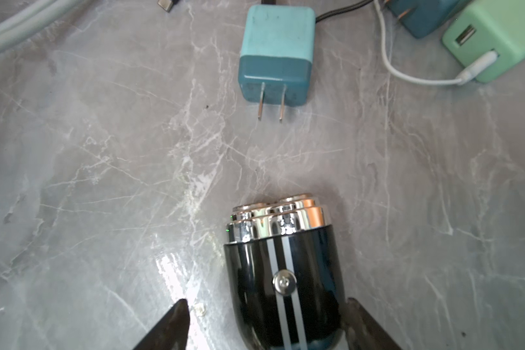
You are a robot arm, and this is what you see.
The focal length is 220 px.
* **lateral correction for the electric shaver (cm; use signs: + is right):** 0.8
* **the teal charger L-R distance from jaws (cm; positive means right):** 0.5
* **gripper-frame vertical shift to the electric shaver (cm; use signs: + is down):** -1.0
